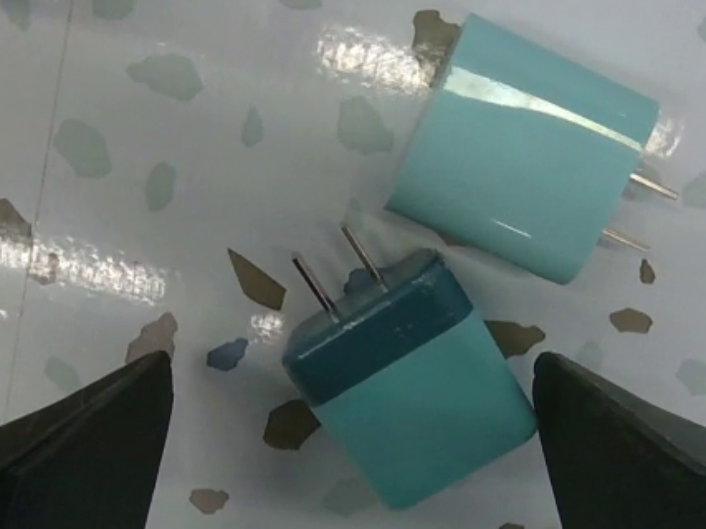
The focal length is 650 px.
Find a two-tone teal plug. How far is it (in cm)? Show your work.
Pixel: (400, 371)
Edge pixels: (311, 407), (475, 310)
Size in pixels = sqrt((475 - 311)^2 + (407 - 310)^2) = 191 px
Real size ≈ 4.0 cm
Depth = focal length * real size / size in pixels = 650 * 4.0 / 191 = 13.6 cm
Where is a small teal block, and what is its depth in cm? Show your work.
Pixel: (529, 141)
Edge pixels: (427, 110), (619, 198)
Size in pixels = sqrt((619 - 427)^2 + (198 - 110)^2) = 211 px
Real size ≈ 4.1 cm
Depth = focal length * real size / size in pixels = 650 * 4.1 / 211 = 12.6 cm
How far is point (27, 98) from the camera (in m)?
0.15
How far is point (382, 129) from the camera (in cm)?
15.2
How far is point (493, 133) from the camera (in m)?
0.12
